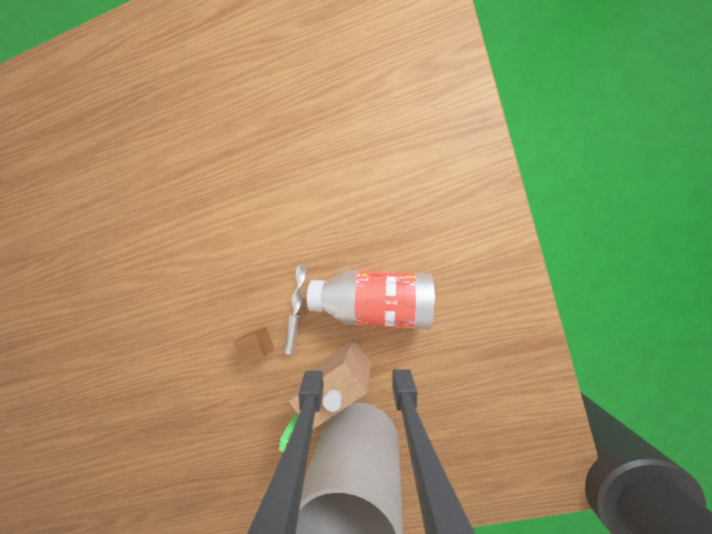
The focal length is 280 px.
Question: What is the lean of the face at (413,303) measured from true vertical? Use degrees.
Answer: 85

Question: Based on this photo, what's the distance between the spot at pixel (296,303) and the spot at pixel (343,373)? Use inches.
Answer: 3.7

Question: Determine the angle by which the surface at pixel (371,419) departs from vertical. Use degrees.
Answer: 0

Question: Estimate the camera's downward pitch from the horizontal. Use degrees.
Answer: 82

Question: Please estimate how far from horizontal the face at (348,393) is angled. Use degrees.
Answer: 0

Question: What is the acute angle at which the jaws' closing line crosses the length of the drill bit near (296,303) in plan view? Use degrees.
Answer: 80

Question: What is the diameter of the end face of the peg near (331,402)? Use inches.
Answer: 0.6

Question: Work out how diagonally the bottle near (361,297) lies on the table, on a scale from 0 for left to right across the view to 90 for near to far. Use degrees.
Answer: 2

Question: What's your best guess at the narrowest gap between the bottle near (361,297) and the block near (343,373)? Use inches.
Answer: 0.9

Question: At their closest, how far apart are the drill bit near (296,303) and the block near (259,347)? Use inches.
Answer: 0.5

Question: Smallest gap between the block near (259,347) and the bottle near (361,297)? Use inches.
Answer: 2.5

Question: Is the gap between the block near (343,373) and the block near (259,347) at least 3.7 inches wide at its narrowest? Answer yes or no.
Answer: No

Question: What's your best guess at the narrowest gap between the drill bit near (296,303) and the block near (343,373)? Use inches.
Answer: 1.0

